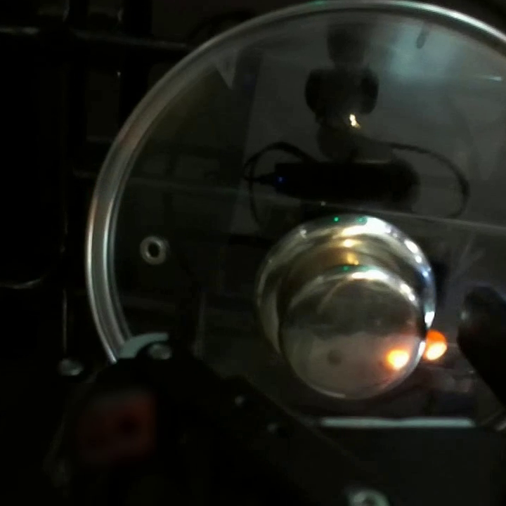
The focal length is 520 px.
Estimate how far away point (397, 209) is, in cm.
19.4
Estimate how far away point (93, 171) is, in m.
0.20
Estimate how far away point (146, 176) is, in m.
0.20
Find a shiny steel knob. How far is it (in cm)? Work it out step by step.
Position in the image: (345, 280)
Endpoints: (292, 230), (409, 373)
Apparent size = √((409 - 292)² + (373 - 230)²) = 185 px
Actual size ≈ 6.0 cm
Distance from the camera = focal length · actual size / apparent size = 520 · 6.0 / 185 = 16.9 cm
